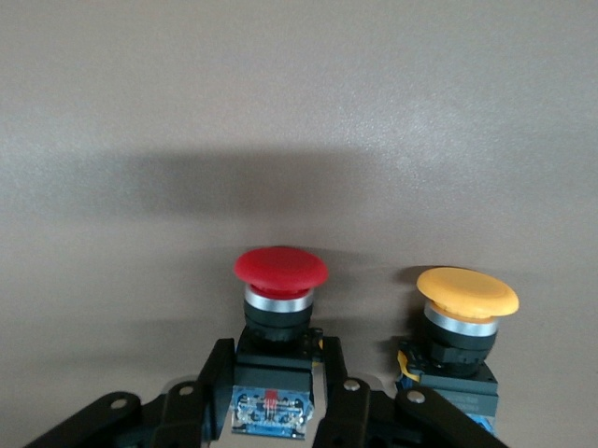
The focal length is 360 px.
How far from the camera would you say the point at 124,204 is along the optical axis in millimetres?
162

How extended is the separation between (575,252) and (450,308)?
0.069 m

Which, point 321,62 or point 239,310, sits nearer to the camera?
point 321,62

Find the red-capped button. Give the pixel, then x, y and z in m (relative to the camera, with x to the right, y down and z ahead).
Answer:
(279,280), at (-0.008, 0.020, 0.133)

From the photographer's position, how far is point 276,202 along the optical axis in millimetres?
159

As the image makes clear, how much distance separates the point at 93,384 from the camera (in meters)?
0.179

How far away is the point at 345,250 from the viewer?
162 millimetres

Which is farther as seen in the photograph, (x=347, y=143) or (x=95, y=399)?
(x=95, y=399)

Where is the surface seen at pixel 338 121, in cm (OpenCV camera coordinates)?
(1.6, -4.4, 15.2)

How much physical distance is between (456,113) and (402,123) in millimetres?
23

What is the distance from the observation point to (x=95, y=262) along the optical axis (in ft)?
0.550

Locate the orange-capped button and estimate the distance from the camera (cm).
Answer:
(465, 297), 13.7 cm

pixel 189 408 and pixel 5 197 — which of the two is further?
pixel 5 197

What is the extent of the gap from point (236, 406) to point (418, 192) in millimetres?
116

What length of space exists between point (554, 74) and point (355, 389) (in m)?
0.145

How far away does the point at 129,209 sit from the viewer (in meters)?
0.163

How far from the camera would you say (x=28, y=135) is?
158 mm

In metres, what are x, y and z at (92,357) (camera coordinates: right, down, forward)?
(-0.103, 0.065, 0.176)

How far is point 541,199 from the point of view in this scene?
0.154m
